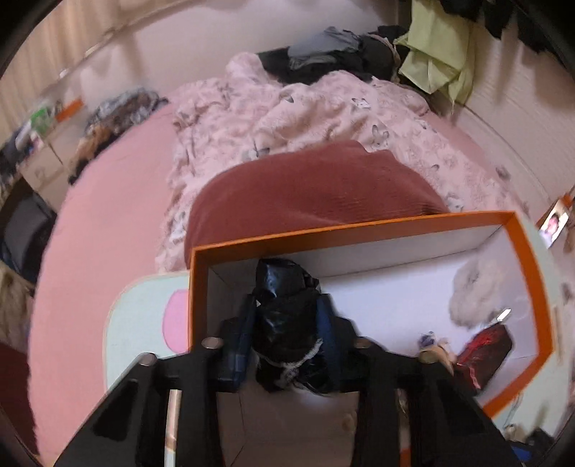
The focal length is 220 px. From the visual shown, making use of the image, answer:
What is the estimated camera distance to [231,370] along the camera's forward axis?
6.8 cm

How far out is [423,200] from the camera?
0.192 m

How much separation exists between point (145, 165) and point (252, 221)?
649mm

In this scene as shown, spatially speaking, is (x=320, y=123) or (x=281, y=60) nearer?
(x=320, y=123)

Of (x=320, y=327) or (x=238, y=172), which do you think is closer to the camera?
(x=320, y=327)

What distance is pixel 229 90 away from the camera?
0.596 m

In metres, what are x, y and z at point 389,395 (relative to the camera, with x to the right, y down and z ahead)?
(0.031, 0.045, 0.050)

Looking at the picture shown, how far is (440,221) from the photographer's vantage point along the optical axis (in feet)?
0.353

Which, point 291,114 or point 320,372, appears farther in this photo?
point 291,114

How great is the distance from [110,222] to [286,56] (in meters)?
0.845

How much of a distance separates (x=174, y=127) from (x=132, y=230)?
0.468 meters

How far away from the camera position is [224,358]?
73 millimetres

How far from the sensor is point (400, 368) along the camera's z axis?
63mm

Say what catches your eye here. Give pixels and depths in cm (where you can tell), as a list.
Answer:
- small trinket (429, 341): 12.6 cm
- maroon cloth (306, 200): 18.5 cm
- orange box (359, 227): 10.5 cm
- rumpled pink blanket (287, 115): 37.3 cm
- red-and-black packet (488, 348)
- white fluffy ball (478, 287)

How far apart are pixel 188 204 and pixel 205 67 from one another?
3.088 ft

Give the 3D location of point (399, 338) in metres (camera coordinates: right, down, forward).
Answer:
(0.079, 0.067, 0.133)

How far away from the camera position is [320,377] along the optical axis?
3.87 inches

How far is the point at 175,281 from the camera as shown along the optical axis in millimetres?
168
